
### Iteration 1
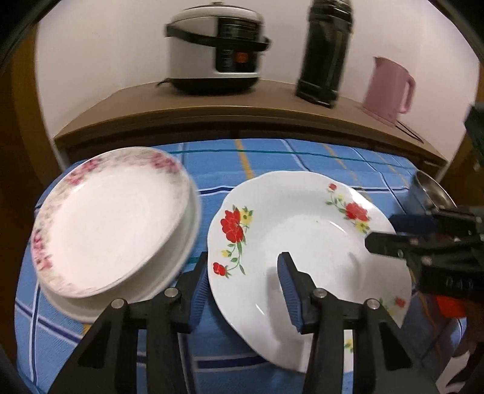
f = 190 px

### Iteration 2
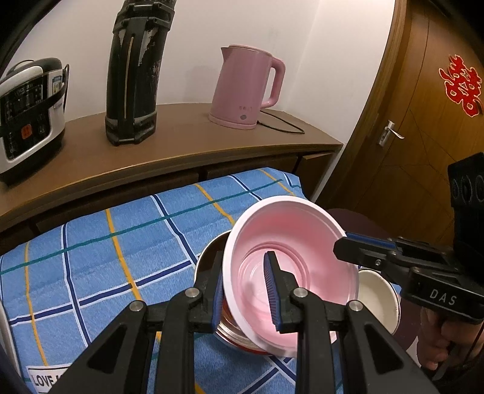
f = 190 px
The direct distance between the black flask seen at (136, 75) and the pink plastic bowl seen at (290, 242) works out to 0.327 m.
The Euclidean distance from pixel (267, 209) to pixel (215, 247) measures 0.065 m.
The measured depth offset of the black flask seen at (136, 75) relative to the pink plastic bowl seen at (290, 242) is 0.040 m.
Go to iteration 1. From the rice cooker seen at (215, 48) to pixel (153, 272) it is 0.338 m.
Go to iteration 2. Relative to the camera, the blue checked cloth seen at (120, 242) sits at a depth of 0.191 m.
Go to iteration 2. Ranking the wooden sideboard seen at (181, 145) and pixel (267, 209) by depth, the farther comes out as the wooden sideboard seen at (181, 145).
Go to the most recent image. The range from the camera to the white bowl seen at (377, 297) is 0.195 m.
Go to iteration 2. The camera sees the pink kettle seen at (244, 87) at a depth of 0.392 m.
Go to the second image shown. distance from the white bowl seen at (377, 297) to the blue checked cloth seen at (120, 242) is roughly 0.359 m
